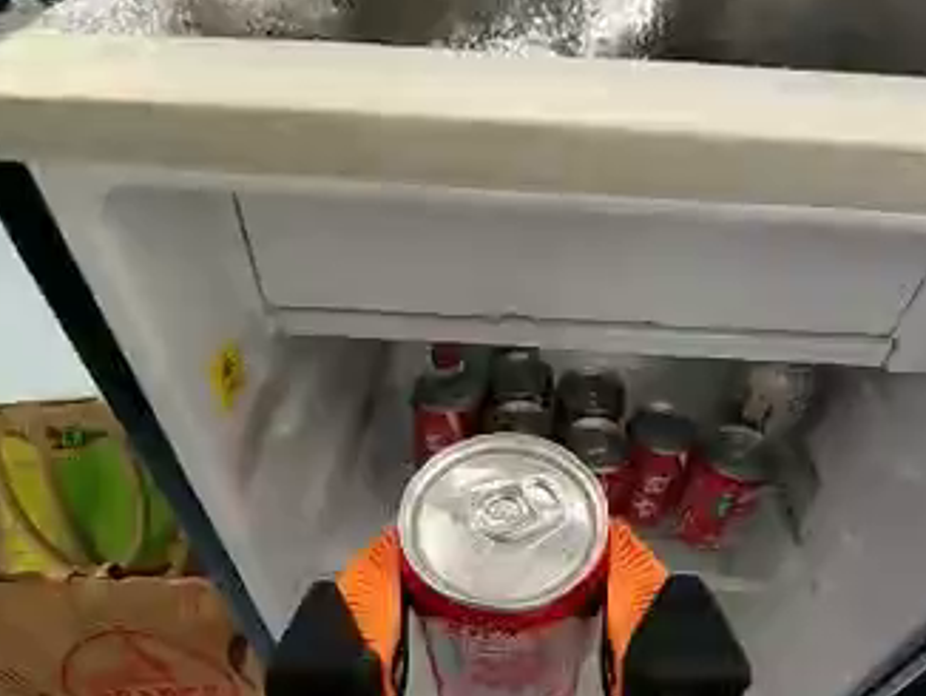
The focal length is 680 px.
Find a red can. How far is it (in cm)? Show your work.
Location: (663, 433)
Opposite edges: (657, 522), (664, 403)
Size in the image = √((664 - 657)² + (522 - 403)²) = 119 px
Physical size ≈ 9.7 cm
Depth = focal length · physical size / size in the image = 680 · 9.7 / 119 = 55.4 cm
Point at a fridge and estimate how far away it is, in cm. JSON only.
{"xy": [677, 129], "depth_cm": 19.6}
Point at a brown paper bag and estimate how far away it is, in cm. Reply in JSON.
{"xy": [103, 666], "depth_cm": 67.4}
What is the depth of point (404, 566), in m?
0.178
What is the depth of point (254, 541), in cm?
38.9
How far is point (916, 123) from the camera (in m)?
0.202
